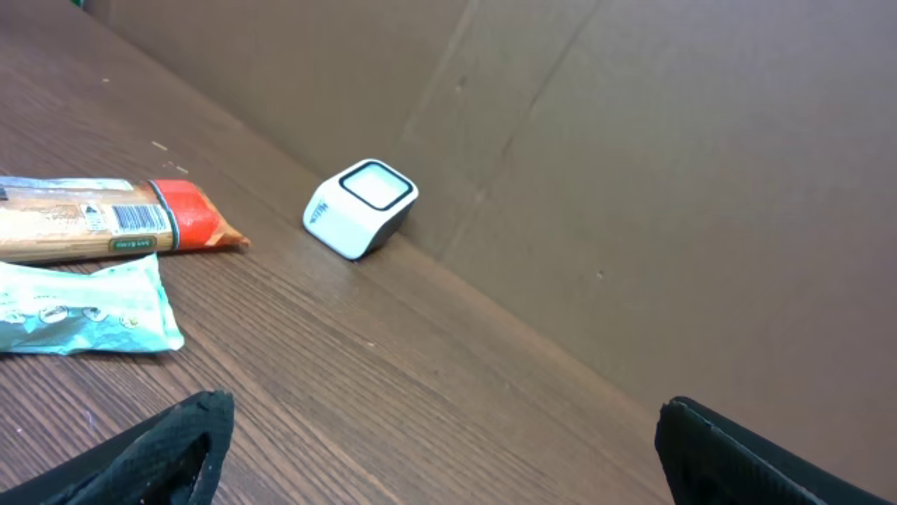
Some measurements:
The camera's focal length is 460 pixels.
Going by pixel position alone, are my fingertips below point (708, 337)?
Yes
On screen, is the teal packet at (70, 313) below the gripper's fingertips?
No
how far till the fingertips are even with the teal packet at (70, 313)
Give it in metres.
0.147 m
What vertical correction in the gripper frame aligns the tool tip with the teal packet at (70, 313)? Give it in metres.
Down: 0.069 m
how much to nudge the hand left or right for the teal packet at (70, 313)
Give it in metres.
Left: 0.216 m
